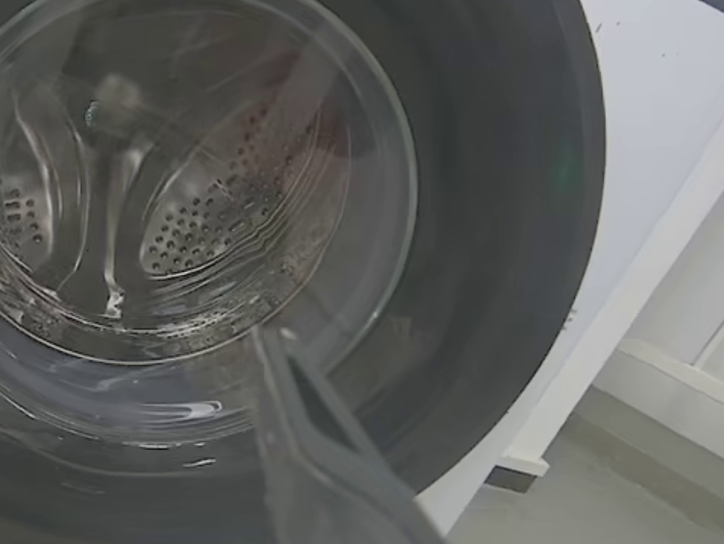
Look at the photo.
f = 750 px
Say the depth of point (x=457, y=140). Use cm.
Point (x=457, y=140) sits about 46cm away.
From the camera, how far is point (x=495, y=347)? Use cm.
51cm from the camera.
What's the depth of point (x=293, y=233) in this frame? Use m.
Depth: 0.53m.
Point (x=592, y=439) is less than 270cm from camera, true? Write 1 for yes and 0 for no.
1
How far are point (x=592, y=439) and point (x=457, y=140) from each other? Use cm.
152cm or so.
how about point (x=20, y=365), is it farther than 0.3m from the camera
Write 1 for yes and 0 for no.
1
